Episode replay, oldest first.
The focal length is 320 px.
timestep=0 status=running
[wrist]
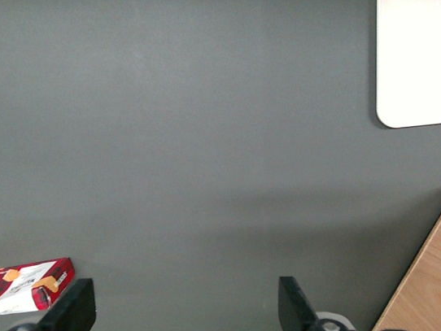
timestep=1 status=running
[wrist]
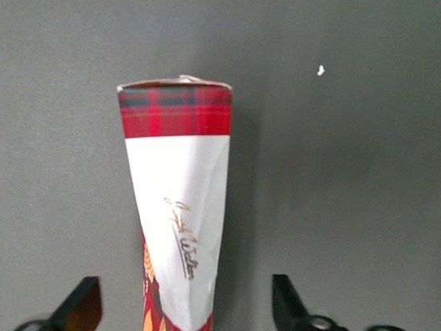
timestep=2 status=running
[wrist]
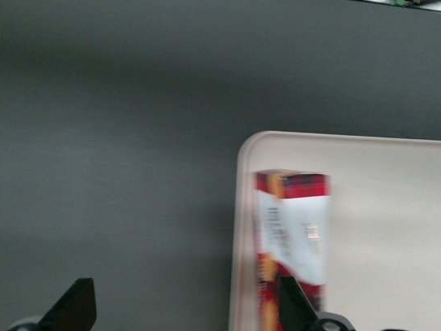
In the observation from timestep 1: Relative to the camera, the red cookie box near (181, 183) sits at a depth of 11 cm.
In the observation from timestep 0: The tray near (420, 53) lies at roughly 54 cm from the camera.
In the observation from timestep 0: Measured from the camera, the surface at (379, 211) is 59 cm away.
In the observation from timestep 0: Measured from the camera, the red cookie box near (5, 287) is 53 cm away.
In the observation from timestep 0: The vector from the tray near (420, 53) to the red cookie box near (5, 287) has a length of 81 cm.
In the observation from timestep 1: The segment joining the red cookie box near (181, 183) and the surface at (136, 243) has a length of 13 cm.
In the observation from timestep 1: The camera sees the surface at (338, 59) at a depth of 22 cm.
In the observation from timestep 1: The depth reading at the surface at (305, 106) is 22 cm.
